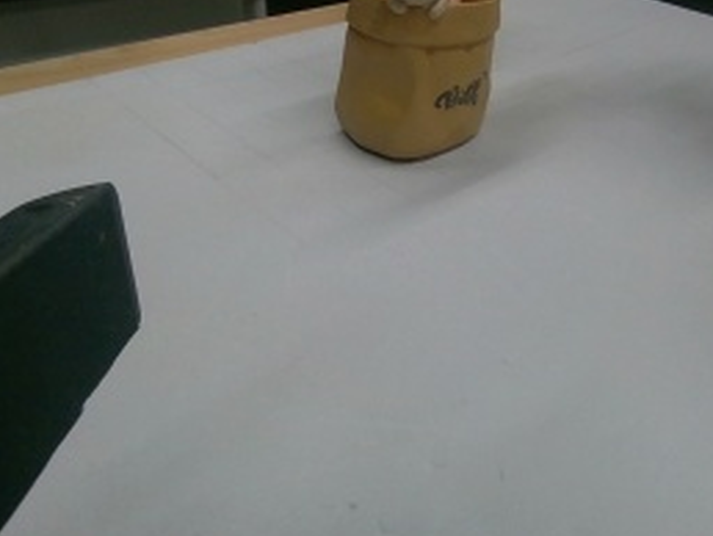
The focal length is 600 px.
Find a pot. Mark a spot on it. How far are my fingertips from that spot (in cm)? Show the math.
Where the fingertips would meet: pixel (428, 218), depth ≈ 10.8 cm
Pot: pixel (418, 70), depth ≈ 28.4 cm
Ahead = object depth - fingertip depth = 28.4 - 10.8 = 17.6 cm
Right of the fingertips ≈ 0.3 cm
Down from the fingertips ≈ -7.8 cm
Total distance = √(ahead² + right² + down²) = √(17.6² + 0.3² + (-7.8)²) = 19.3 cm
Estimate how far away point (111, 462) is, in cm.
16.6
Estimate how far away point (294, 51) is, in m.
0.434
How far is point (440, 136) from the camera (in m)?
0.306
